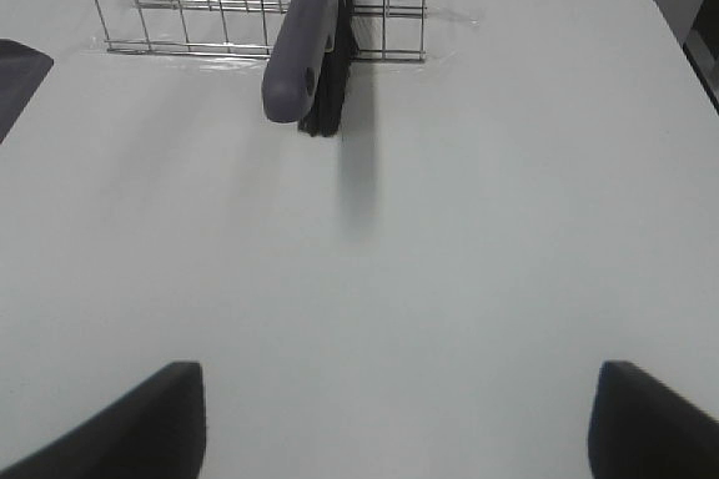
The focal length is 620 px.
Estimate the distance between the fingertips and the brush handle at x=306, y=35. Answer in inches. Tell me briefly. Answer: 13.0 inches in a straight line.
